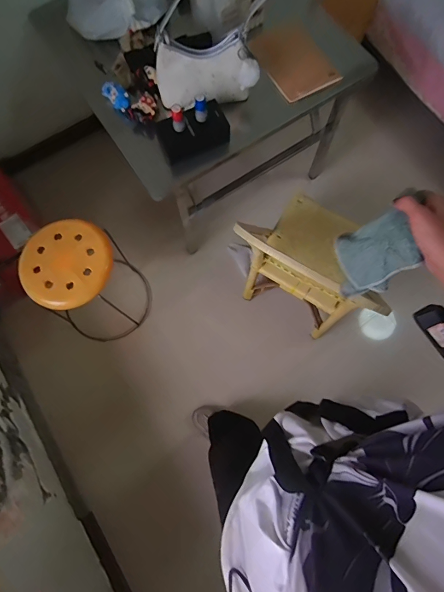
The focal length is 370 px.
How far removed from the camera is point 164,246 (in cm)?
146.6

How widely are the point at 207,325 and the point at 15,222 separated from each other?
794 millimetres

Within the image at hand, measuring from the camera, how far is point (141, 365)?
1.477m

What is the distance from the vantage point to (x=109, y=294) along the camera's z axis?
1360mm

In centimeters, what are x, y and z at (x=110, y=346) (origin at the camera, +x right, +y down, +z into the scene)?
(-44.2, 19.9, 145.1)

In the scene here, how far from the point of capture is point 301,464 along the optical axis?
0.429 metres

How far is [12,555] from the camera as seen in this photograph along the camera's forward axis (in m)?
0.838

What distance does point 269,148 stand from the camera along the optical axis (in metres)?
1.326

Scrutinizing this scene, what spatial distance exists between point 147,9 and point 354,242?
968mm

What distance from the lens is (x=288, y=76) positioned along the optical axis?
3.920 feet

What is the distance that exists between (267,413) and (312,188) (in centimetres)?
92.8

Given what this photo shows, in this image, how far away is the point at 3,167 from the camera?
1532 millimetres

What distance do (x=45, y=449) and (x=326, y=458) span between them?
1126 millimetres

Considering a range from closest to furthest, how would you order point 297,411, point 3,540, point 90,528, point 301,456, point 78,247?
point 301,456 → point 297,411 → point 3,540 → point 78,247 → point 90,528

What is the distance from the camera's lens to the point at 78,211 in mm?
1692

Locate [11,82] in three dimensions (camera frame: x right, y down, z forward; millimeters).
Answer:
(-786, -798, 1368)

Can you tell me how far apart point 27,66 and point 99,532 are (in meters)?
1.661

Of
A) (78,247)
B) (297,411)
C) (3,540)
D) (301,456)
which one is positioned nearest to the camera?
(301,456)

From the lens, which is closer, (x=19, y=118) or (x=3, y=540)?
(x=3, y=540)

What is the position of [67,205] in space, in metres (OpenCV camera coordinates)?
(-0.704, -0.413, 1.667)

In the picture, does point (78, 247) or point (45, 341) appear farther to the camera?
point (45, 341)

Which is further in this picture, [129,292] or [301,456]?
[129,292]

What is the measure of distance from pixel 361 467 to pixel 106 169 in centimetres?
160.3
